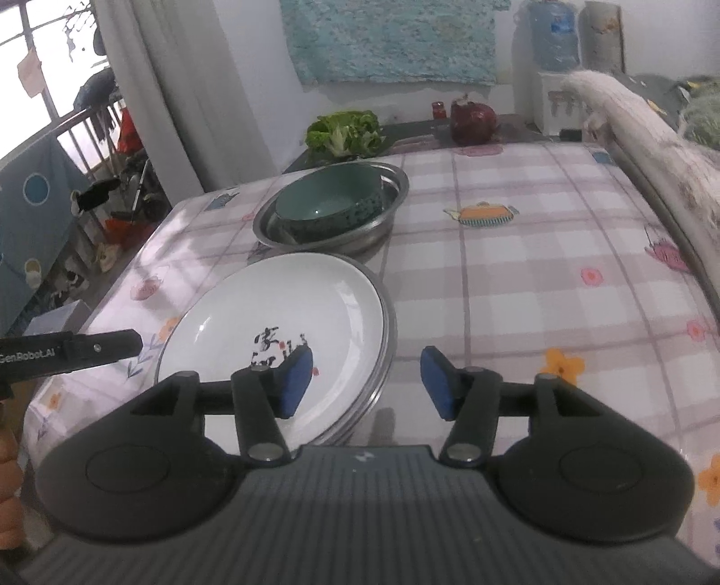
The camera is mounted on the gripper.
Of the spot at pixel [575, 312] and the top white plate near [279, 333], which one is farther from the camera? The top white plate near [279, 333]
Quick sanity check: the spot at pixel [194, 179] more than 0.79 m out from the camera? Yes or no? Yes
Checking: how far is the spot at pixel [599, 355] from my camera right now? Around 18.3 cm
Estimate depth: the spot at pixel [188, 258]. Around 42.7 cm
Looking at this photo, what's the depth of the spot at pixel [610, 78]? Around 47.4 cm
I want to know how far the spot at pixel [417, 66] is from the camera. Around 168.0 cm
